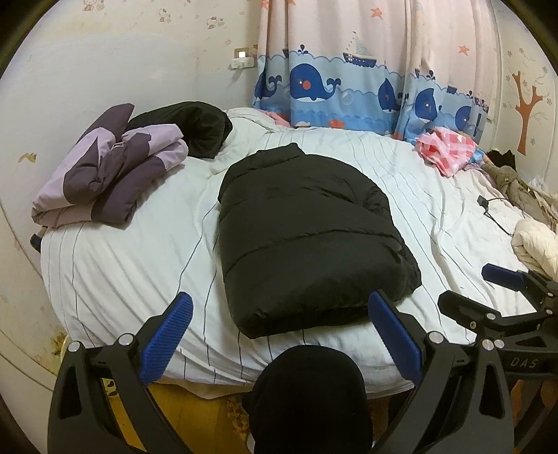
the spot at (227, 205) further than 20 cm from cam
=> yes
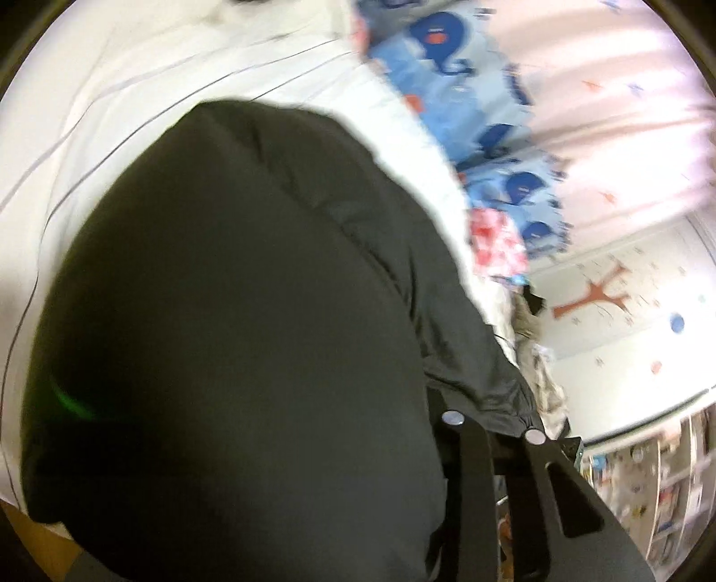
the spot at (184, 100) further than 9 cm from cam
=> yes
